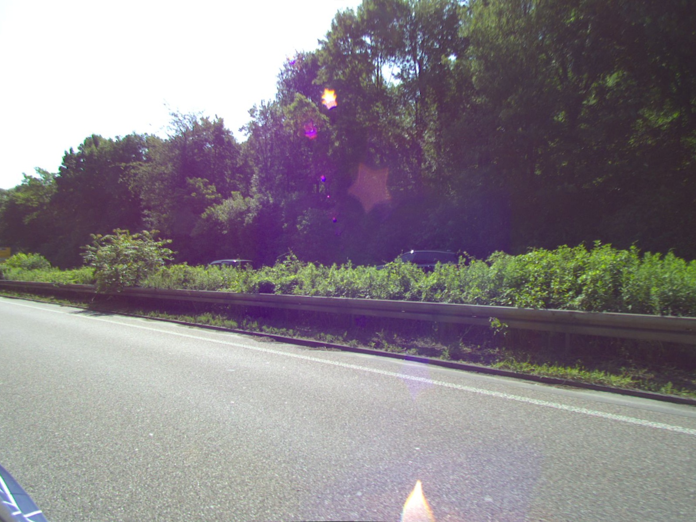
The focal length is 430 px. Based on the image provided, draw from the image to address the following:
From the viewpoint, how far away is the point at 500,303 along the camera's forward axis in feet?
22.7

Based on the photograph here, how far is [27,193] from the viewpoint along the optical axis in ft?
257

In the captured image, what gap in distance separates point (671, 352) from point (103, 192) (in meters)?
75.2

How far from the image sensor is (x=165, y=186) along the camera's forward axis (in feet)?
163

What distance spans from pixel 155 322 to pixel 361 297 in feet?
22.4

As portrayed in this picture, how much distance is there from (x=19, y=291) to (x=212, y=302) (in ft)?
69.6

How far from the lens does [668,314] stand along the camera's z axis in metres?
5.69

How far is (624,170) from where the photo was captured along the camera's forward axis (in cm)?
1859

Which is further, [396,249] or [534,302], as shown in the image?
[396,249]

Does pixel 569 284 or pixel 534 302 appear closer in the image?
pixel 534 302

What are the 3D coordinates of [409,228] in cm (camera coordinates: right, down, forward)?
(405, -208, 2846)

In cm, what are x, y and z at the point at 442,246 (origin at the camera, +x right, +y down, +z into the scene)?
(565, -85, 2596)

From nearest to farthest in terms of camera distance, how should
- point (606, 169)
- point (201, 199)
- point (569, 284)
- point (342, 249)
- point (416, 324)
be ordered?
point (569, 284)
point (416, 324)
point (606, 169)
point (342, 249)
point (201, 199)

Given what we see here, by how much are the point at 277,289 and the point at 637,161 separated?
18.3 m

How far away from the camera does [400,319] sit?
763cm

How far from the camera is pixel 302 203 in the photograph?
3596 centimetres

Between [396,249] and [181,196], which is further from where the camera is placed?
[181,196]

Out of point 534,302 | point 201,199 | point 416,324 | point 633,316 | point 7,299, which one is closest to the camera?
point 633,316

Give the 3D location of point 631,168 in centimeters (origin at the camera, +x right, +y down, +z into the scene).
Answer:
(1254, -399, 1938)

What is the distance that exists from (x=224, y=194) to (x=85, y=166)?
1004 inches

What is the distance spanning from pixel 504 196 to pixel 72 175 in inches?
2712

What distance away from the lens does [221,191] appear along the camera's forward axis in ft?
192

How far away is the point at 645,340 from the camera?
17.7 ft
